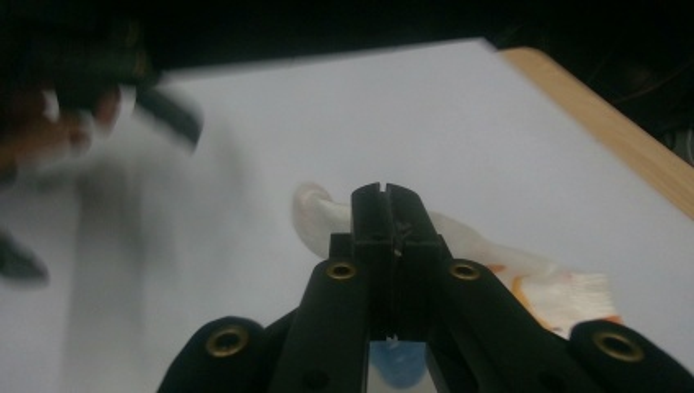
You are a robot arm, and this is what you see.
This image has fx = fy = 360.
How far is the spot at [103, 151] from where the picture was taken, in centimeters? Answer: 28.5cm
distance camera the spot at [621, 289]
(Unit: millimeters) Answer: 239mm
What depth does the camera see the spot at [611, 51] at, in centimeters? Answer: 115.4cm
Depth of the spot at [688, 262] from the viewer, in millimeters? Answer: 258mm
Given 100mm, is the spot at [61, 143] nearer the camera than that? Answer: No
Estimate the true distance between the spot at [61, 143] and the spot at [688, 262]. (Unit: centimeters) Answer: 42.7cm
